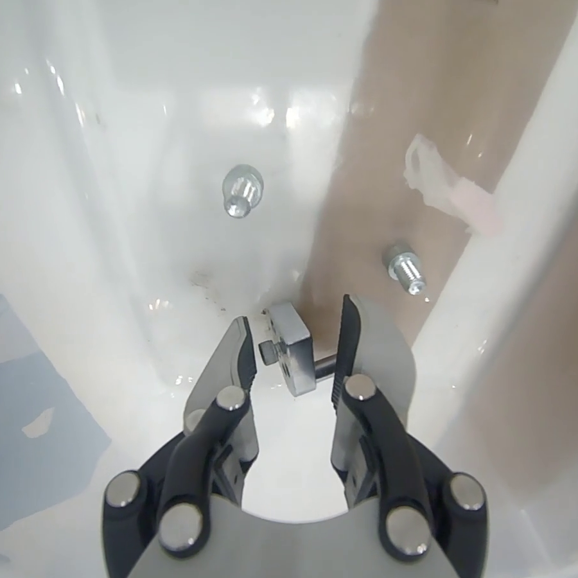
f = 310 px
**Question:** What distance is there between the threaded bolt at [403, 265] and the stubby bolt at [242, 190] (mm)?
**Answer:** 66 millimeters.

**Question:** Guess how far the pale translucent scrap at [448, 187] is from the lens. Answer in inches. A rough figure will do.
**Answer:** 4 inches.

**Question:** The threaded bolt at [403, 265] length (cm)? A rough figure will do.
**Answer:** 2 centimeters.

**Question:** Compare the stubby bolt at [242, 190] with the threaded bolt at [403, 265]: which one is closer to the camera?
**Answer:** The stubby bolt.

